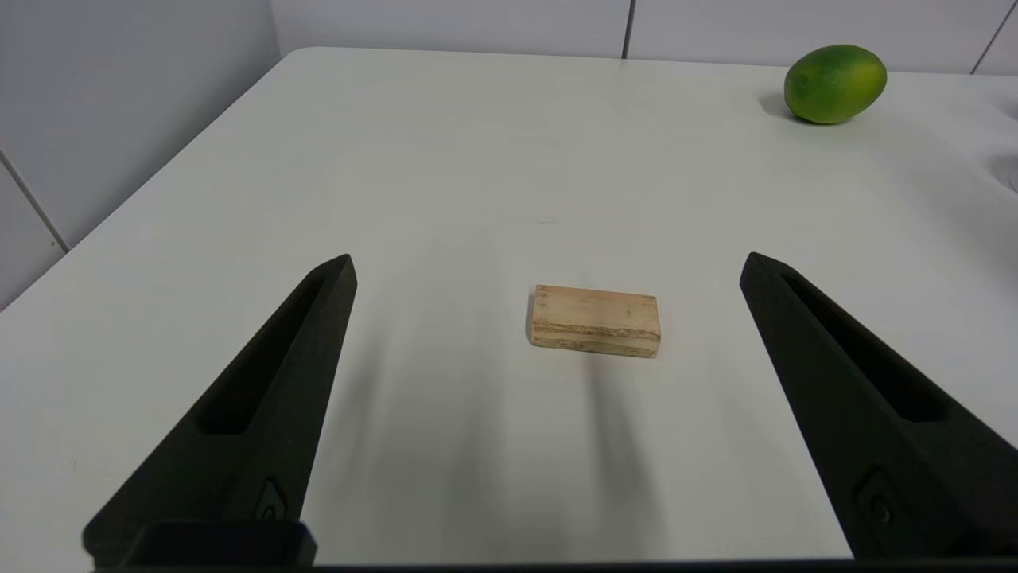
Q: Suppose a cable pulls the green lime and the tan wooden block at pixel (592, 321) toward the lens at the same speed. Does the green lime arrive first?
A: no
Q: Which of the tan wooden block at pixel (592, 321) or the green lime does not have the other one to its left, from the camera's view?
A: the tan wooden block
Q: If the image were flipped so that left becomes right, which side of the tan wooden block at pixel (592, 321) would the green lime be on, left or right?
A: left
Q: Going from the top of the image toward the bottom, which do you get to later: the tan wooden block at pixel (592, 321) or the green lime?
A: the tan wooden block
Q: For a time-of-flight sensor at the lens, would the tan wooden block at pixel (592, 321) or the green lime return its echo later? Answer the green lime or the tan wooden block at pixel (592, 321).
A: the green lime
